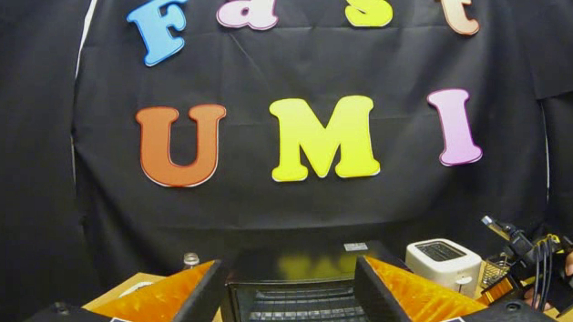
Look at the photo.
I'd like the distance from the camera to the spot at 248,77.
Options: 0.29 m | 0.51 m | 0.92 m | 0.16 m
0.92 m
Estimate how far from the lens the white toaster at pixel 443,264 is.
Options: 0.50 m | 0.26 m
0.50 m
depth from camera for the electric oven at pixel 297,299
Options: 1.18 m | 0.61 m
0.61 m
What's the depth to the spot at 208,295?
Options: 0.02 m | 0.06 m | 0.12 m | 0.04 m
0.12 m
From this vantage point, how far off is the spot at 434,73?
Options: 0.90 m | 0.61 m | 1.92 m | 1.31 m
0.90 m
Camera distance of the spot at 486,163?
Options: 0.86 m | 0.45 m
0.86 m
